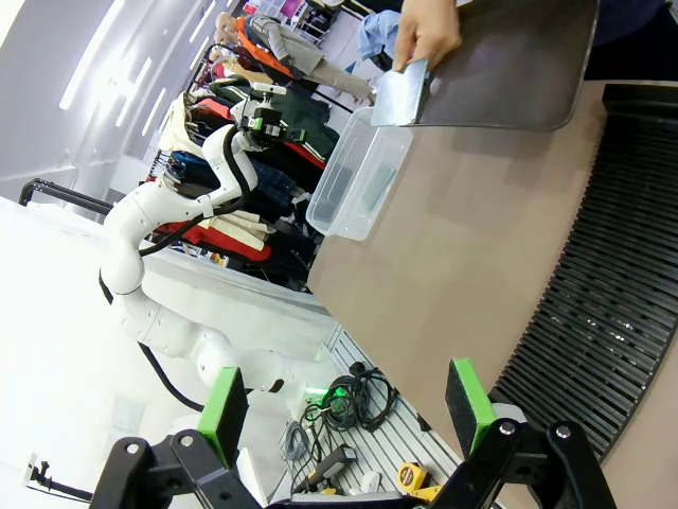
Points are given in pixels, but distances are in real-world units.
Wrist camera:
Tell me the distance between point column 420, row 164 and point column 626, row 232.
0.51 metres
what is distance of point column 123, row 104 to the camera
4.20 metres
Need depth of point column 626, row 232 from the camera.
0.35 metres
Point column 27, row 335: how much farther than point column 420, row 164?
0.76 metres
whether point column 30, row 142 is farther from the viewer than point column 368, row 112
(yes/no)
yes
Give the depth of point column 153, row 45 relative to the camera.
4.16 metres
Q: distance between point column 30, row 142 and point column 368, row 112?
2.69 metres
